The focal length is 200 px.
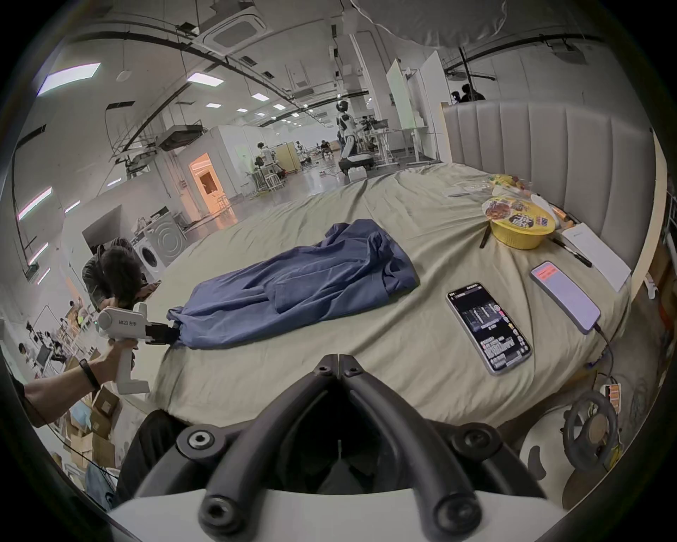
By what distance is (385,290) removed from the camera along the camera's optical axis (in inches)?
12.75

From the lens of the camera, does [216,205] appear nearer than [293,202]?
No

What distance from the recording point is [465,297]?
0.272 metres

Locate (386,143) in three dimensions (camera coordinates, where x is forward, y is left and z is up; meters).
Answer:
(3.642, -1.015, 2.725)

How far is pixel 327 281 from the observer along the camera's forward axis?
38.7 centimetres

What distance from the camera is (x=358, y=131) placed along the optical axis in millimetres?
3316

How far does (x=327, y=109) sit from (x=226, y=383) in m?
7.770

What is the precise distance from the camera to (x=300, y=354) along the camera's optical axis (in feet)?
0.945

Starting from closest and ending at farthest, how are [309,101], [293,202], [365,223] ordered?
[365,223] < [293,202] < [309,101]

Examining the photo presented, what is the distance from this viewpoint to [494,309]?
23.6cm

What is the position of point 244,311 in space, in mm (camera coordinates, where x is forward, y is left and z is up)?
(392, 201, -86)

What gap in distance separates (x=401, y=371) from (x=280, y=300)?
25.7 centimetres

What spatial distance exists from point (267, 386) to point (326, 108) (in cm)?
777.4

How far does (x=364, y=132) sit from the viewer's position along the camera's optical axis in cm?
338.2

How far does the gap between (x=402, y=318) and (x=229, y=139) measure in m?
7.981

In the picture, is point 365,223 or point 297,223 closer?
point 365,223

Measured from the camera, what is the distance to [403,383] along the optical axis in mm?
212
